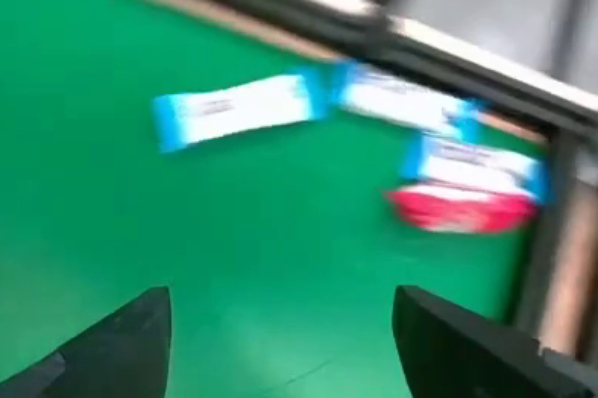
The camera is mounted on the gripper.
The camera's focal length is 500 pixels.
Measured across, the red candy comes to 3 centimeters.
